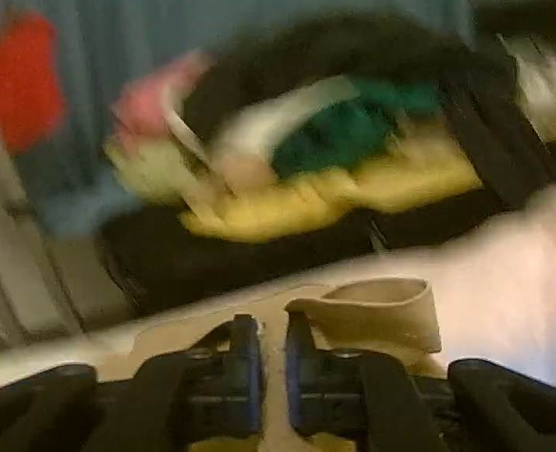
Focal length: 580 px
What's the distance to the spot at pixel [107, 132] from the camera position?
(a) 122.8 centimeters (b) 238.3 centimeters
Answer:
(a)
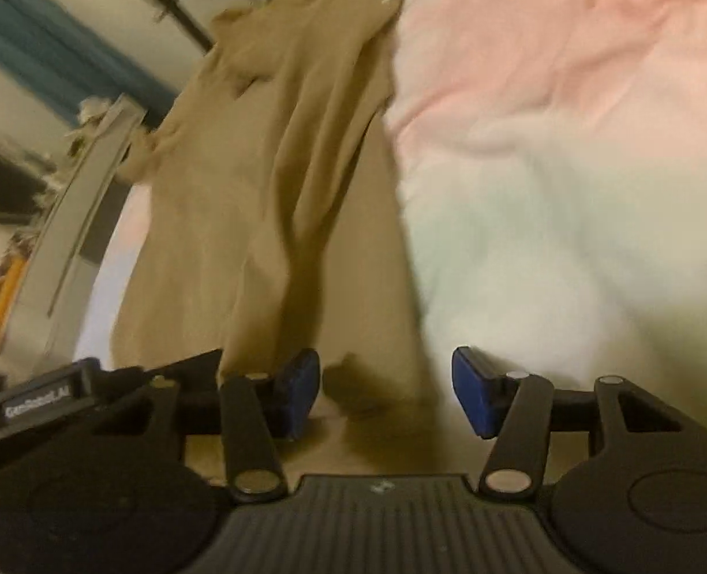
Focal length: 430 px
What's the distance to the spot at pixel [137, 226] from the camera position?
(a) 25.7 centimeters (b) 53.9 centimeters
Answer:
(b)
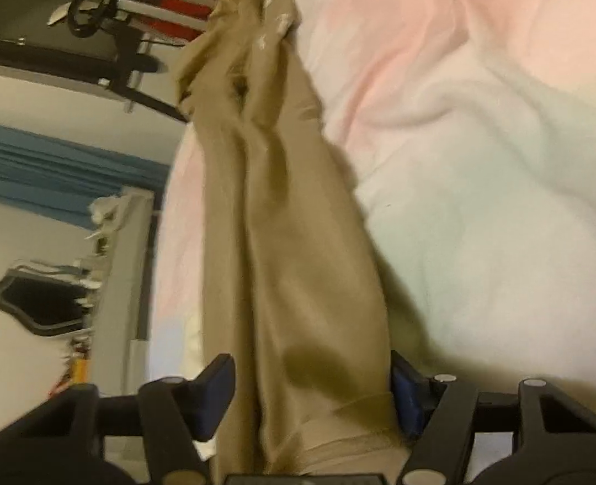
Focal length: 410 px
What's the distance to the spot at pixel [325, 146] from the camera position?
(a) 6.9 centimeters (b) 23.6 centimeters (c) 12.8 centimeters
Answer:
(b)
